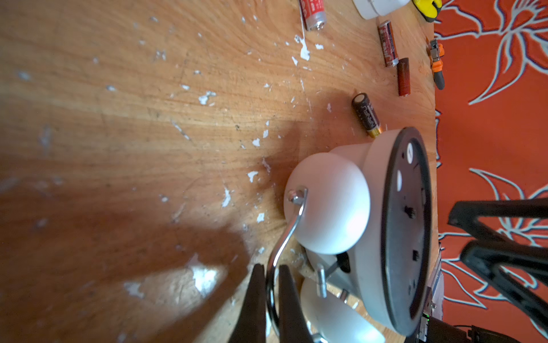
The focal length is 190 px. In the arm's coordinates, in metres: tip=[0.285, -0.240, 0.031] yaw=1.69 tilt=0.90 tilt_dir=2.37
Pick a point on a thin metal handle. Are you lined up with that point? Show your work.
Thin metal handle: at (297, 195)
Spot straight below the gripper: (258, 264)
Error right in the picture: about 0.006 m
Error up in the picture: about 0.036 m
Picture right, in the arm's axes = (cos(yaw), sin(yaw)) = (cos(1.69), sin(1.69)) = (-0.119, 0.993)
Picture up, in the arm's axes = (-sin(yaw), cos(yaw)) = (-0.993, -0.119)
Move = error right * picture right + error up * picture up = 0.006 * (-0.119, 0.993) + 0.036 * (-0.993, -0.119) = (-0.036, 0.002) m
Target = tip + move = (0.285, -0.240) + (-0.036, 0.002) = (0.249, -0.238) m
Distance to move = sqrt((-0.036)^2 + 0.002^2) = 0.036 m
Lined up (within 0.02 m)? 0.036 >= 0.02, so no
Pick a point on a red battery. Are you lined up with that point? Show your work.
Red battery: at (318, 12)
Spot straight below the gripper: (258, 264)
Error right in the picture: about 0.037 m
Error up in the picture: about 0.147 m
Picture right, in the arm's axes = (cos(yaw), sin(yaw)) = (cos(1.69), sin(1.69)) = (-0.119, 0.993)
Picture up, in the arm's axes = (-sin(yaw), cos(yaw)) = (-0.993, -0.119)
Move = error right * picture right + error up * picture up = 0.037 * (-0.119, 0.993) + 0.147 * (-0.993, -0.119) = (-0.150, 0.019) m
Target = tip + move = (0.285, -0.240) + (-0.150, 0.019) = (0.135, -0.221) m
Distance to move = sqrt((-0.150)^2 + 0.019^2) = 0.151 m
Lined up (within 0.02 m)? 0.151 >= 0.02, so no
